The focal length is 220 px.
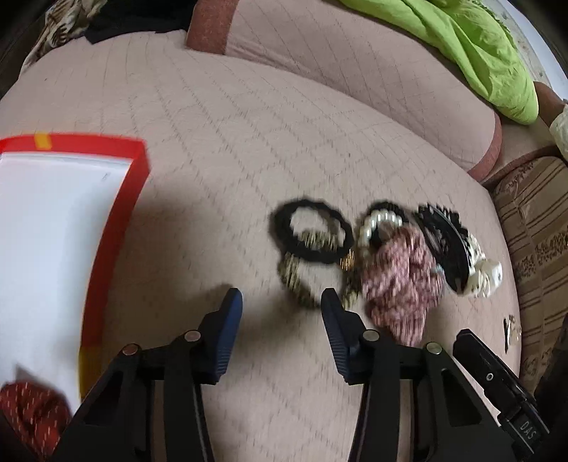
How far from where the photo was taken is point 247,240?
5.57 inches

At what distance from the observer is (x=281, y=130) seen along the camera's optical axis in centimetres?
19.5

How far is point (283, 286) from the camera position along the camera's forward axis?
5.39 inches

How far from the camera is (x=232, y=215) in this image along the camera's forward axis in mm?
144

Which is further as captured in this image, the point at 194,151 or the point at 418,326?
the point at 194,151

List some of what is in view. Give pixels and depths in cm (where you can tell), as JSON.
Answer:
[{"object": "quilt", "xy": [213, 178], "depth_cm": 15.1}, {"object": "gold chain", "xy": [296, 281]}, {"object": "black tie", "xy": [312, 231]}, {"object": "red box", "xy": [117, 213], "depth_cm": 9.7}]

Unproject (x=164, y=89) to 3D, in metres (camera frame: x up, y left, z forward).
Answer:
(0.167, 0.133, 0.177)

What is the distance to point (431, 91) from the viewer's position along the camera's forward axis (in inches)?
10.93

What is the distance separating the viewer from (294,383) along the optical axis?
113mm

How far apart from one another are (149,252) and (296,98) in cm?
24.1

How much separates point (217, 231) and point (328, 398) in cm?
13.4

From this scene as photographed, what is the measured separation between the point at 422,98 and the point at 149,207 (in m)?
0.47

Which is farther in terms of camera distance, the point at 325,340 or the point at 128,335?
the point at 325,340

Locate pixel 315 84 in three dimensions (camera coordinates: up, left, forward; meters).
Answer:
(0.242, -0.052, 0.279)

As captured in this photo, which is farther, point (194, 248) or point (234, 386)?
point (194, 248)

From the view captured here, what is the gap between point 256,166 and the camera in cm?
16.8

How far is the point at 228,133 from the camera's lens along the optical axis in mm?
174

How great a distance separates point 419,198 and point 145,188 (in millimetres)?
287
